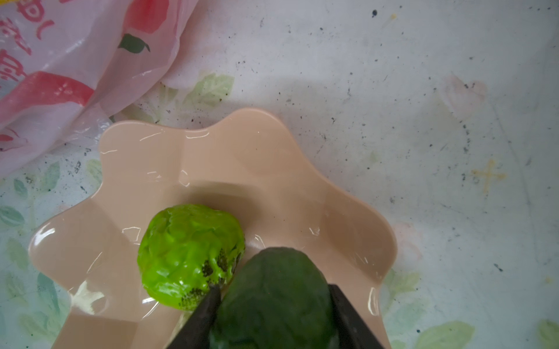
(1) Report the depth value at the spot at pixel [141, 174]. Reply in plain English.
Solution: Relative to the camera, the spot at pixel [141, 174] sits at a depth of 147 mm.
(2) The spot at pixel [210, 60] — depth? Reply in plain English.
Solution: From where the picture was taken, the spot at pixel [210, 60] is about 187 mm away.
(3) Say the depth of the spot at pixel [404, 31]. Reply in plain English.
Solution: Relative to the camera, the spot at pixel [404, 31] sits at a depth of 169 mm.
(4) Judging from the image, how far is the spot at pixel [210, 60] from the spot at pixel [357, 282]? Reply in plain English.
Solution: The 3D distance between the spot at pixel [210, 60] and the spot at pixel [357, 282] comes to 218 mm.
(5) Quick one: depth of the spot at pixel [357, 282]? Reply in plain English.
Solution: Measured from the camera, the spot at pixel [357, 282] is 138 mm away.
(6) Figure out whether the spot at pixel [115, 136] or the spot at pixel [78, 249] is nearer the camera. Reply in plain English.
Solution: Between the spot at pixel [115, 136] and the spot at pixel [78, 249], the nearer to the camera turns out to be the spot at pixel [115, 136].
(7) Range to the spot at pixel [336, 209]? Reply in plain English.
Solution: Measured from the camera, the spot at pixel [336, 209] is 133 mm away.
